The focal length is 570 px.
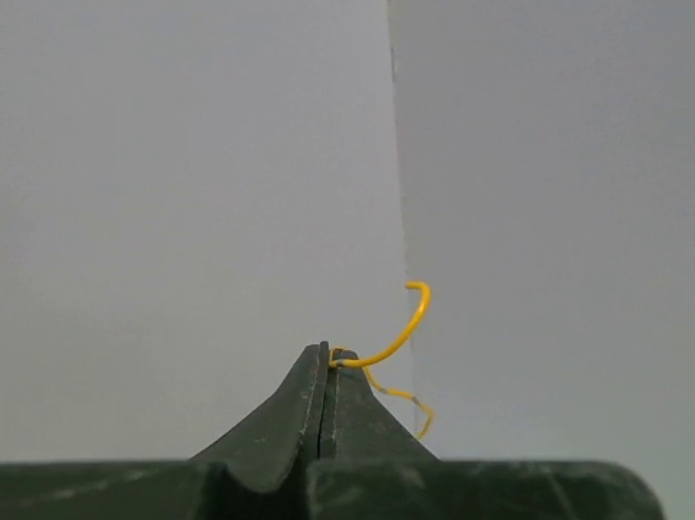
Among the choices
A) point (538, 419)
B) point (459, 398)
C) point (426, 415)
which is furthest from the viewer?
point (426, 415)

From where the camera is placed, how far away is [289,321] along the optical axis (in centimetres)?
39.2

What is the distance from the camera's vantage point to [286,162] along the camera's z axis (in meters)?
0.35

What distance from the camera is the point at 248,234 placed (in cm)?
35.5

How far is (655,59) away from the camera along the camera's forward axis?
0.30 metres

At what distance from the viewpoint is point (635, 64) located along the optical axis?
1.019 feet

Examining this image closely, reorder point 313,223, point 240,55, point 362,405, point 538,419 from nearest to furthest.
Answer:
point 362,405, point 240,55, point 313,223, point 538,419

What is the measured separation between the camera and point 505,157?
38.4 cm

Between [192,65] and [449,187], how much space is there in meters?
0.20

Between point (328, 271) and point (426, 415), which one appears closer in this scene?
point (328, 271)

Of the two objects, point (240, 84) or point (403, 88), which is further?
point (403, 88)

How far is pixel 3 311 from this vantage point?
34.7 cm

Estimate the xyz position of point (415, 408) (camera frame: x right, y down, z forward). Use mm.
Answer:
(71, 154, 576)

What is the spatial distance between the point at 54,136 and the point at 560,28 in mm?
296

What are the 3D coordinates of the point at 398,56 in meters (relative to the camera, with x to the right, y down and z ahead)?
(0.035, -0.137, 0.389)

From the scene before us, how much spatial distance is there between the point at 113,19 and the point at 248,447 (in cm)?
30.7

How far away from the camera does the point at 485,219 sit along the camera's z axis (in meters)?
0.42

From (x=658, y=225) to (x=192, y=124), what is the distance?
289mm

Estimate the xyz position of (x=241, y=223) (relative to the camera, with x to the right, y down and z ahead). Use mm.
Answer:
(-65, -22, 351)

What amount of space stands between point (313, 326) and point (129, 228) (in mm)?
143

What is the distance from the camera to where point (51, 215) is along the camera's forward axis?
340mm

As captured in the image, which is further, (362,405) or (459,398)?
(459,398)

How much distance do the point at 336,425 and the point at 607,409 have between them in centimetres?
42.5
